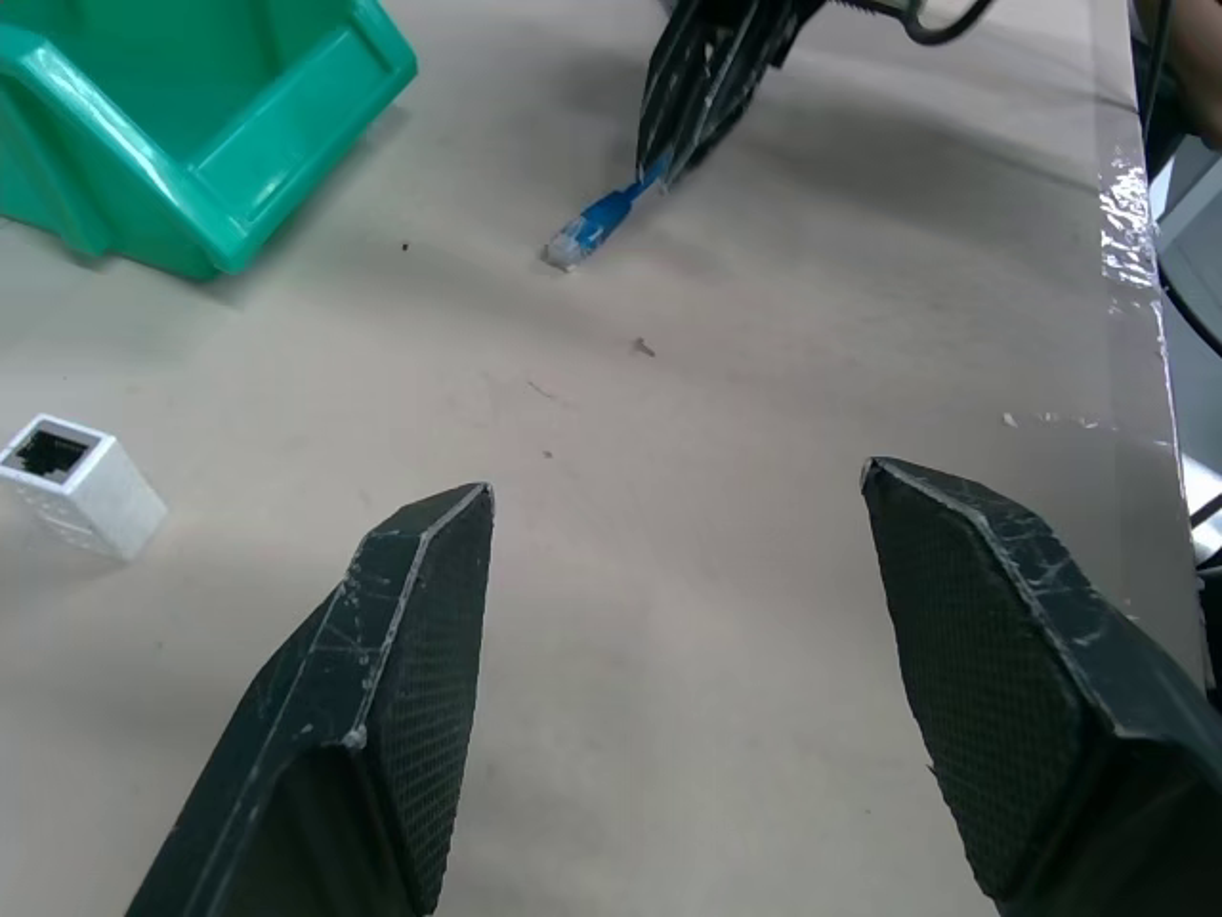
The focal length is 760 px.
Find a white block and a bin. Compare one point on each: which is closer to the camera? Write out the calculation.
White block: at (69, 469), depth ~ 16.4 cm
Bin: at (155, 151), depth ~ 19.7 cm
Compare the depths: 16.4 < 19.7
Closer: white block
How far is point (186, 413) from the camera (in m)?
0.200
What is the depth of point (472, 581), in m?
0.091
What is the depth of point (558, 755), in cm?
15.8
